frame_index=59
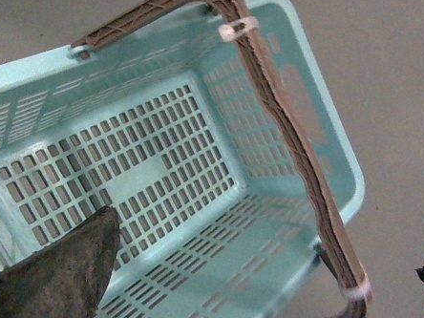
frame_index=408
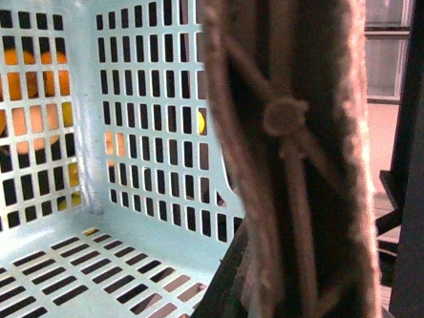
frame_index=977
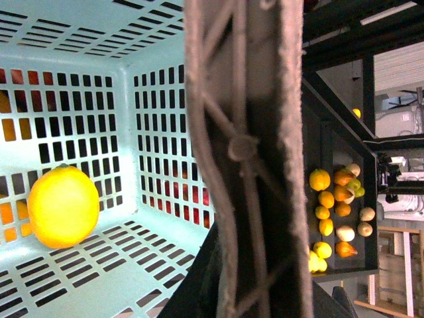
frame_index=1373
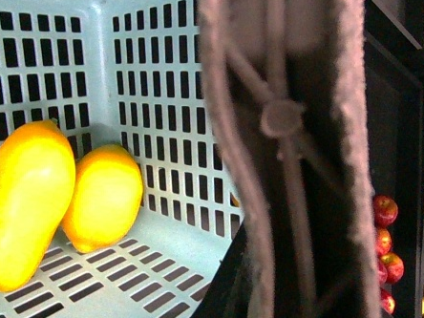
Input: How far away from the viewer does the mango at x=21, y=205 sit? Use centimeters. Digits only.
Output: 25.8
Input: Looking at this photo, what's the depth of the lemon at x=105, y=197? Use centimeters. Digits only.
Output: 30.4
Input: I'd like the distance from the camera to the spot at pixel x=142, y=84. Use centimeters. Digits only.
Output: 30.9
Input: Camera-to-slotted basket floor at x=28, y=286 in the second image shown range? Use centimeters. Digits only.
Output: 29.1
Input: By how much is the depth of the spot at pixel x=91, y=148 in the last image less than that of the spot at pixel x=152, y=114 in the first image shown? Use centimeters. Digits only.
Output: 17.7
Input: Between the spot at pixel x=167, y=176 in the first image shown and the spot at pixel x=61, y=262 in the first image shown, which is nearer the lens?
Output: spot at pixel x=61, y=262 in the first image shown
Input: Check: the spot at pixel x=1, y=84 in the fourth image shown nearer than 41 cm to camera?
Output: Yes
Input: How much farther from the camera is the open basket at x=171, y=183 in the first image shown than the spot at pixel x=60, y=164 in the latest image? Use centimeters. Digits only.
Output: 25.7
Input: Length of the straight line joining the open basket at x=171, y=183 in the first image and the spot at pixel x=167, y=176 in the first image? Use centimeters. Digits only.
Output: 1.2
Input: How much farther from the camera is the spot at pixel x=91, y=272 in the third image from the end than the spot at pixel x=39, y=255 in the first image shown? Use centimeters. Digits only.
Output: 22.5
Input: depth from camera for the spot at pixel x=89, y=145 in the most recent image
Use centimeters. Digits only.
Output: 33.9
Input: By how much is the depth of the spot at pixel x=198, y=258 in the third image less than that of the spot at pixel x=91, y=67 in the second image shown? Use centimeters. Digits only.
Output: 25.9
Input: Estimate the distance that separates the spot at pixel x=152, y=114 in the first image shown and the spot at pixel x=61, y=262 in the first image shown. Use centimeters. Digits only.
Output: 45.0
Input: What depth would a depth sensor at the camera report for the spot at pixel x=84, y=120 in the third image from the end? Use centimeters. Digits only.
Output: 34.3
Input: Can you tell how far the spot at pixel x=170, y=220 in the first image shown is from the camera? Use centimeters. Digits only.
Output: 51.9
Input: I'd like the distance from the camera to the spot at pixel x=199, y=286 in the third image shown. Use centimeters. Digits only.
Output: 6.4
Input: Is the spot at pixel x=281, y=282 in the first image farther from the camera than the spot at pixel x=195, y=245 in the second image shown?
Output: Yes
